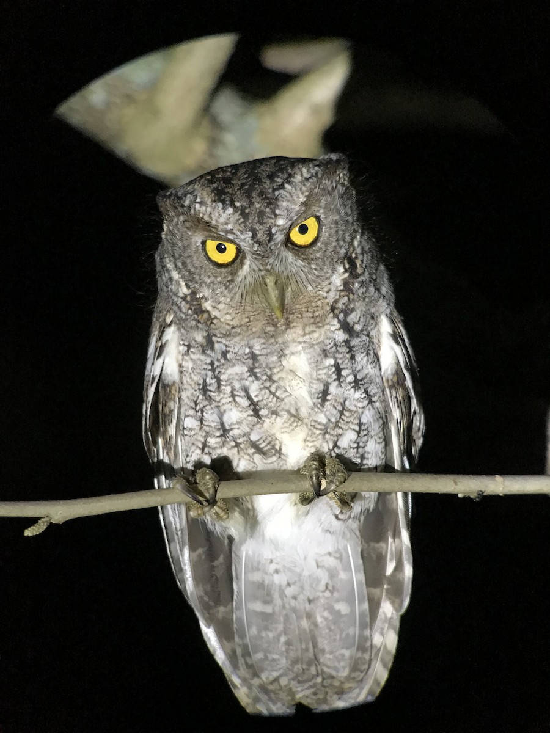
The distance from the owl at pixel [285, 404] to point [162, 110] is 0.107 m.
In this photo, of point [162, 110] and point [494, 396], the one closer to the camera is point [162, 110].
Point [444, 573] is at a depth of 0.304 m.
